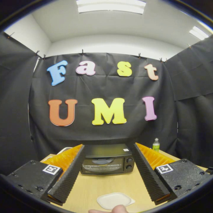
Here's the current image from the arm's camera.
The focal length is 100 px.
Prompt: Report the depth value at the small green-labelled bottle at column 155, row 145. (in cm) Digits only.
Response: 64.0

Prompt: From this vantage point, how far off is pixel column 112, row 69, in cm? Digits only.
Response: 107.6

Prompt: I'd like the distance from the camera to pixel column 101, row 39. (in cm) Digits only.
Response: 133.3

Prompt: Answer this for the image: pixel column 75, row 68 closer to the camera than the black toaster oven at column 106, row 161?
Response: no

